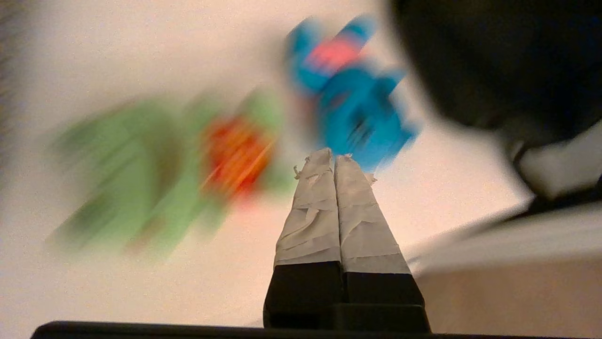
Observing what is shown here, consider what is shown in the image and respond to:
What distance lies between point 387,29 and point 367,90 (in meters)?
0.238

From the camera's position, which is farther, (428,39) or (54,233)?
(428,39)

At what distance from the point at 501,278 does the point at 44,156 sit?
4.017 feet

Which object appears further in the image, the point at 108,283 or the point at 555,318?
the point at 555,318

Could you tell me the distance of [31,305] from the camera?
23.7 cm

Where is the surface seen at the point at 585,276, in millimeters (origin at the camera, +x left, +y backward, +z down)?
(-1052, -1131, 382)

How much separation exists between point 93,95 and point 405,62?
0.408 meters

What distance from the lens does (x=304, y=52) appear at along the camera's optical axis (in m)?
0.333

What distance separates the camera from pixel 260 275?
29.2cm

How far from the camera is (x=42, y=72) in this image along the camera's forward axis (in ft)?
0.986

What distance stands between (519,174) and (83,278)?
0.535 meters

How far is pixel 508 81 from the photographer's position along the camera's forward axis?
37.9cm

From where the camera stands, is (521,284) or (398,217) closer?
(398,217)

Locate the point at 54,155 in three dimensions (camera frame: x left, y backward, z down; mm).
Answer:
(228, -280, -17)

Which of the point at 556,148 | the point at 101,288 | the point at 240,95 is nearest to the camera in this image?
the point at 101,288

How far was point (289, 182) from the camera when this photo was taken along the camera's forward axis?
33.4 cm

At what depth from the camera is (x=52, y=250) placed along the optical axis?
0.830 ft

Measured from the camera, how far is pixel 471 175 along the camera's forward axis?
41.9cm

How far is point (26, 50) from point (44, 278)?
22.6 cm

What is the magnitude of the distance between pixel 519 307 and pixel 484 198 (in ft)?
2.792

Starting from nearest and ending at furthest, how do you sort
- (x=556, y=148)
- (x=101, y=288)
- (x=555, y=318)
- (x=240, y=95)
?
(x=101, y=288) → (x=240, y=95) → (x=556, y=148) → (x=555, y=318)

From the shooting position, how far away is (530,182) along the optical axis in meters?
0.434

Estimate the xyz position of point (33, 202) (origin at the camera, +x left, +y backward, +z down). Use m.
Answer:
(0.232, -0.262, 0.025)
